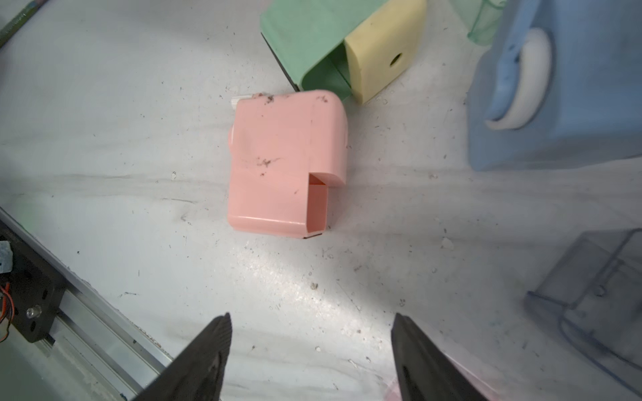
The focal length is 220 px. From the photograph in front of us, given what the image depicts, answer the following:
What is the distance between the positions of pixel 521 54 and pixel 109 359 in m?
0.358

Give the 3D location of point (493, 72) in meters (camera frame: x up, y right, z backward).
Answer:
(0.048, 0.072, -0.089)

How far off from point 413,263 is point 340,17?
14.5cm

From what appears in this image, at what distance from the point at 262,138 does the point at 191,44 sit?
0.161m

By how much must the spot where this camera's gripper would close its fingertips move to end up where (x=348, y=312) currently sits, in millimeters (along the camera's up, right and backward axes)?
(-25, 26, -66)

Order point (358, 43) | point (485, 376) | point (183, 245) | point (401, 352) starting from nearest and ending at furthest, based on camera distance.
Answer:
point (401, 352)
point (358, 43)
point (485, 376)
point (183, 245)

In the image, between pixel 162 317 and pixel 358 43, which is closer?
pixel 358 43

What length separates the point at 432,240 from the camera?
150 millimetres

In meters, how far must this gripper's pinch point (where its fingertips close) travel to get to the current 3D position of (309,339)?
0.086

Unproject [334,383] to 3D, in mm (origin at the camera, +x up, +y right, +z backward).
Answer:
(-123, 16, -161)

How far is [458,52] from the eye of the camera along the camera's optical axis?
6.02 inches

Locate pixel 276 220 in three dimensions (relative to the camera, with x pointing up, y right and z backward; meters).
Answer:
(-0.010, -0.019, -0.121)

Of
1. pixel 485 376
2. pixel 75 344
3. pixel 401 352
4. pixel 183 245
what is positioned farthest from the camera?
pixel 75 344

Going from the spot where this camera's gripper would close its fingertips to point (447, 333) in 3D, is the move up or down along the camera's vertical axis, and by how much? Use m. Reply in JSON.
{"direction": "down", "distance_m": 0.030}

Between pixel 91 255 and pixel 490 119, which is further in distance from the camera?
pixel 91 255

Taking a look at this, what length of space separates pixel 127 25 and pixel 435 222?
1.132 ft

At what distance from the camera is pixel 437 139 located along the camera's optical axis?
6.03 inches

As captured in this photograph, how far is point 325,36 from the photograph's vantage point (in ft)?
0.394

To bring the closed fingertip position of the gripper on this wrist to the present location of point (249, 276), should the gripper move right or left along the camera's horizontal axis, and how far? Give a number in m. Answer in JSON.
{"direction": "left", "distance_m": 0.051}

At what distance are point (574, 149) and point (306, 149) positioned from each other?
0.115 meters

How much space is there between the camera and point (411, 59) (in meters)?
0.148

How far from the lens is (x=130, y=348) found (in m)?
0.210

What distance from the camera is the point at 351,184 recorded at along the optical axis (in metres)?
0.166

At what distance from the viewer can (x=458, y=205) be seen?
147mm

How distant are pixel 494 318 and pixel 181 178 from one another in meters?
0.258

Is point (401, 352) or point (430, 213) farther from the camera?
point (430, 213)

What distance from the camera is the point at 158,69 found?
221mm
